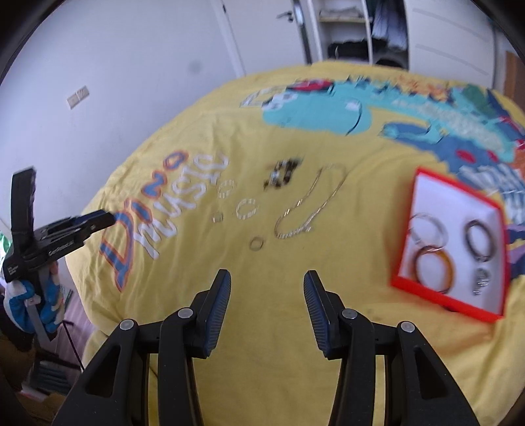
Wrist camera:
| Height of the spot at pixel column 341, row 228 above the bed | 0 in |
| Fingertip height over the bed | 5 in |
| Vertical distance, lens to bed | 10 in |
